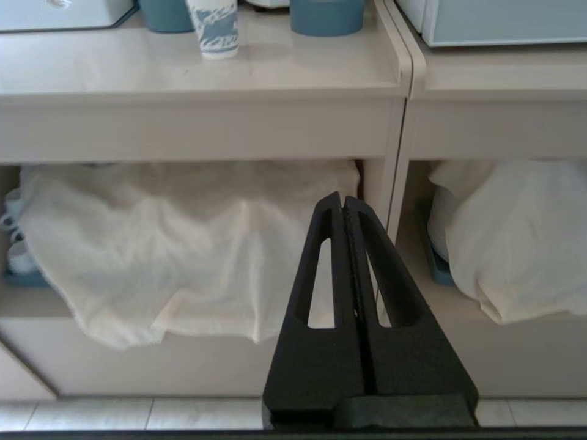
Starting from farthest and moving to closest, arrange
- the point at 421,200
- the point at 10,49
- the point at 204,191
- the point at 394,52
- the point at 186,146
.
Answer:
the point at 421,200, the point at 204,191, the point at 10,49, the point at 186,146, the point at 394,52

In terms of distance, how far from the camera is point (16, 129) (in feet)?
1.751

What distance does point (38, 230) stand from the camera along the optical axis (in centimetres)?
82.7

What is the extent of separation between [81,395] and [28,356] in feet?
0.712

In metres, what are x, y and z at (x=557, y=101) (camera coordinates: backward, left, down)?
(-0.464, -0.319, -0.143)

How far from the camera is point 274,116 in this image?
501 mm

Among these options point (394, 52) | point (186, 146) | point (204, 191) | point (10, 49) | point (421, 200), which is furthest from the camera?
point (421, 200)

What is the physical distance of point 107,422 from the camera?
1.033 metres

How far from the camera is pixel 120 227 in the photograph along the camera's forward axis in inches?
31.65

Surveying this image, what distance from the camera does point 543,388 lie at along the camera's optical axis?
38.69 inches

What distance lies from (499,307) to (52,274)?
0.907 metres

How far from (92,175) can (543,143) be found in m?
0.838

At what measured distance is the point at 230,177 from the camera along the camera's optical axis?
82.0 centimetres

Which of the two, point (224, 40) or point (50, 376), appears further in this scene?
point (50, 376)

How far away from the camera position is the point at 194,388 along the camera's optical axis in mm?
1040

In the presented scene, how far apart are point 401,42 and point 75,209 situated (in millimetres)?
696

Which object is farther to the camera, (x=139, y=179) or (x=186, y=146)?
(x=139, y=179)

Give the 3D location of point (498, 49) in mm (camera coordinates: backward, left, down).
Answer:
(-545, -287, -239)

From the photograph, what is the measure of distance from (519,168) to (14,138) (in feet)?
2.520

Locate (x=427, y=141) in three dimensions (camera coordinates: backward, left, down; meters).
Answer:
(-0.520, -0.178, -0.104)

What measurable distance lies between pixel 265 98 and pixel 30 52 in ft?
1.299

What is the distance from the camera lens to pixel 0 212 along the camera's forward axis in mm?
894

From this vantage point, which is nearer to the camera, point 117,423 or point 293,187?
point 293,187
